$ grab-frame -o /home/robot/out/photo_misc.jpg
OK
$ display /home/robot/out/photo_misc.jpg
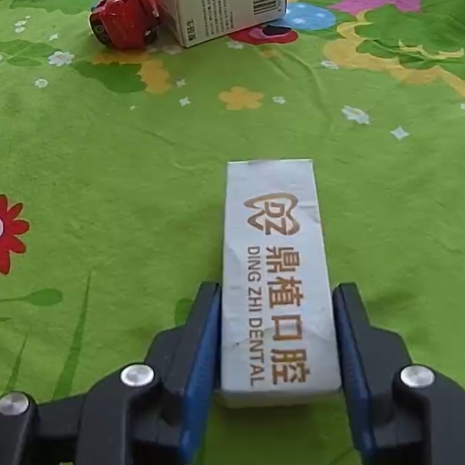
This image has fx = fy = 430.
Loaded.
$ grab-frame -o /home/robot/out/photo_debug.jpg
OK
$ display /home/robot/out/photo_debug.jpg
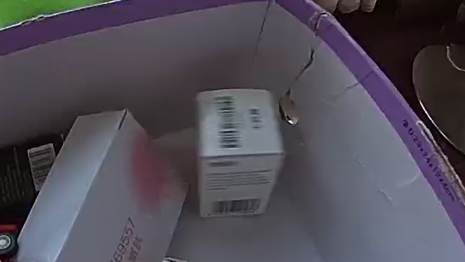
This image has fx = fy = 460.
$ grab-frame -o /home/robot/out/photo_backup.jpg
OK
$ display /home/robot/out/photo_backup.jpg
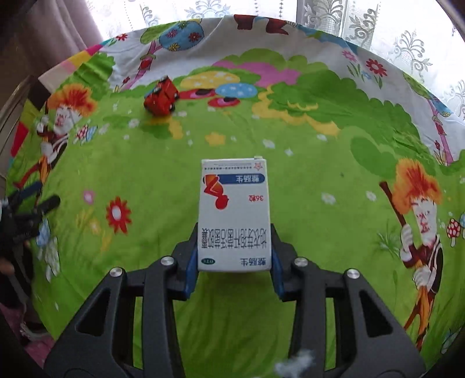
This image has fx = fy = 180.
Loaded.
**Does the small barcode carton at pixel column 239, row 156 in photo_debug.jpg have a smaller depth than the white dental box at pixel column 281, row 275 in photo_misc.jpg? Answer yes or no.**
No.

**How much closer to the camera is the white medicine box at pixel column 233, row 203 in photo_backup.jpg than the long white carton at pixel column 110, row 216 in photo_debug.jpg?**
11.5 centimeters.

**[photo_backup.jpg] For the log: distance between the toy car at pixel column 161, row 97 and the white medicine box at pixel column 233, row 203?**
16.7 centimeters.

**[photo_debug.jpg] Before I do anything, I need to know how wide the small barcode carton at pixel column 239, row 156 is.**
4.0 centimeters.

